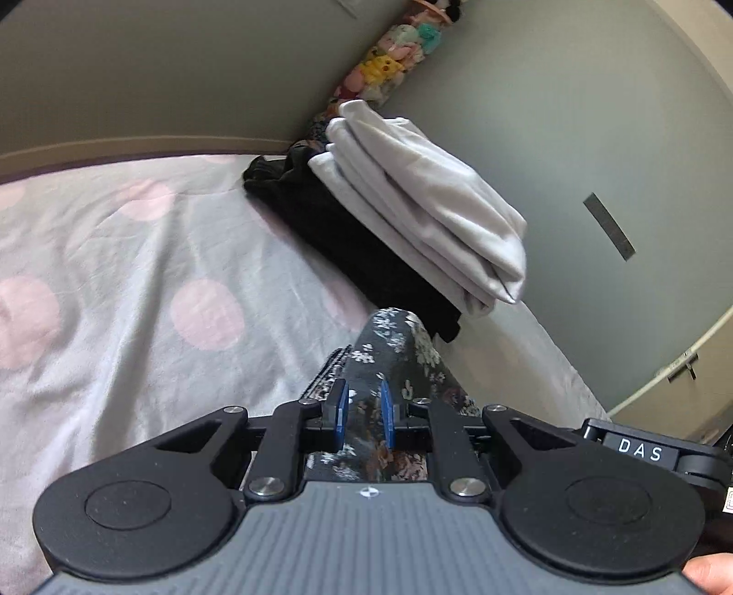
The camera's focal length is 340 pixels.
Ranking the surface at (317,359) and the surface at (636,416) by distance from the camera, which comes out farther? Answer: the surface at (636,416)
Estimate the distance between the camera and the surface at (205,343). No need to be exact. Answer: approx. 24 cm
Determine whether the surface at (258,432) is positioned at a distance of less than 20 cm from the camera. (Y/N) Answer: Y
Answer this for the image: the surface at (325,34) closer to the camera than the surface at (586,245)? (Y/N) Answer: Y
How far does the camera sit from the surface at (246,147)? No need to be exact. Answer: approx. 145 cm
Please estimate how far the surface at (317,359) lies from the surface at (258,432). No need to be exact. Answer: approx. 22 cm
